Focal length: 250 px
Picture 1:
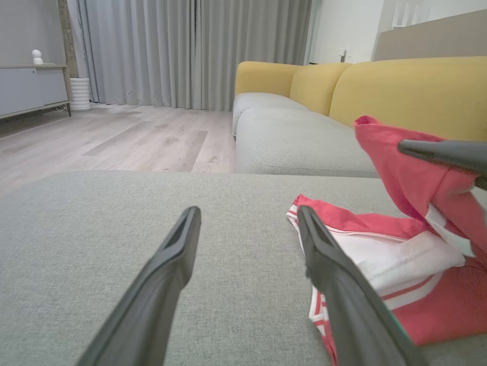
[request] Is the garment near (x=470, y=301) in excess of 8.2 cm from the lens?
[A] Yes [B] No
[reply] A
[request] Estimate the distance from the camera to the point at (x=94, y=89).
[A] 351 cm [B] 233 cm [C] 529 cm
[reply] A
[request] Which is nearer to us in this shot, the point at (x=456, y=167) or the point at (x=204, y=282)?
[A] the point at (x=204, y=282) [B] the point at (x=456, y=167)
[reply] B
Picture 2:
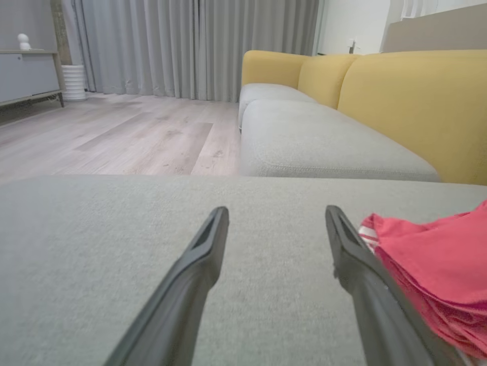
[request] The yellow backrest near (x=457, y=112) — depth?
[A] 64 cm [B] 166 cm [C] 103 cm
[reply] A
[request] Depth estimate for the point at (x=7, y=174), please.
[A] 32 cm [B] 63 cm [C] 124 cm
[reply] C
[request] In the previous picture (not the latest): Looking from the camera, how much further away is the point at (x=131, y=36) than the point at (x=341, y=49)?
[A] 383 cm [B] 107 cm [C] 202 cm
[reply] B
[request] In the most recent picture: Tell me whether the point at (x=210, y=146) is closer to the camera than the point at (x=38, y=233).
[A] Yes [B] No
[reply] B
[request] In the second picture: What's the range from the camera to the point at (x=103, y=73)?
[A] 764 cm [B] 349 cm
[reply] B
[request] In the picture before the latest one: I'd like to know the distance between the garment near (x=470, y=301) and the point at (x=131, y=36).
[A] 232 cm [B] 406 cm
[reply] B
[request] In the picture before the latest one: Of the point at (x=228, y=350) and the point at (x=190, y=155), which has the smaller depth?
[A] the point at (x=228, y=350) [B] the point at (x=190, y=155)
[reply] A
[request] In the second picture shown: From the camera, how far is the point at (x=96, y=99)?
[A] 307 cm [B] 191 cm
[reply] A
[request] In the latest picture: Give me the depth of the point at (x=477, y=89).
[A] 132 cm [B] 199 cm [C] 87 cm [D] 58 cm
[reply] D
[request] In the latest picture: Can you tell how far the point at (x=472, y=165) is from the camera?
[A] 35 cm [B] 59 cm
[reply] B
